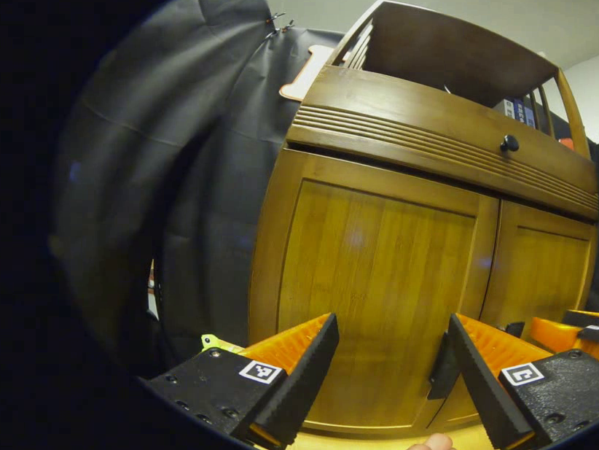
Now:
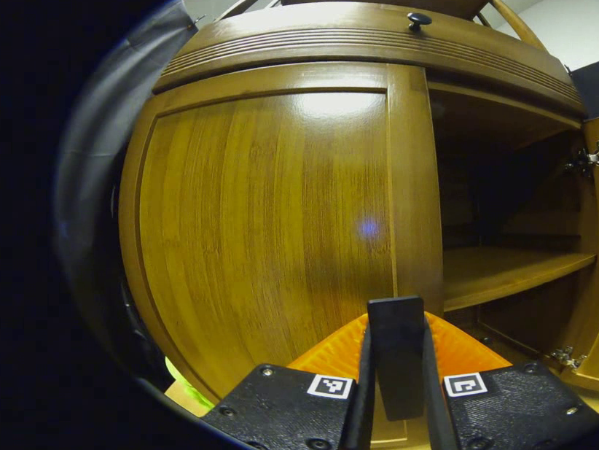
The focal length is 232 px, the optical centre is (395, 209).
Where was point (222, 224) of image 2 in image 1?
[369, 284]
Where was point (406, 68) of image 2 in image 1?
[491, 197]
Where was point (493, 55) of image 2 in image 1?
[547, 175]
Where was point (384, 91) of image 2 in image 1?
[475, 217]
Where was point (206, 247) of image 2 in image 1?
[352, 296]
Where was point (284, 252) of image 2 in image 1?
[405, 304]
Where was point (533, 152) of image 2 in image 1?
hidden
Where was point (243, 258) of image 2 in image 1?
[378, 305]
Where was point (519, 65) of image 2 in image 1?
[562, 182]
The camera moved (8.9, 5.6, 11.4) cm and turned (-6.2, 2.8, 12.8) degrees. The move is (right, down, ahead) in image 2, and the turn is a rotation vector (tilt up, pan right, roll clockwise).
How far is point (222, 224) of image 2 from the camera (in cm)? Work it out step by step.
Same point in image 1: (369, 284)
Lens distortion: too large to triangulate
Estimated depth ≈ 11.8 cm
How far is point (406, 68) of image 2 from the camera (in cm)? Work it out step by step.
Same point in image 1: (491, 197)
Lens distortion: too large to triangulate
Estimated depth ≈ 15.4 cm
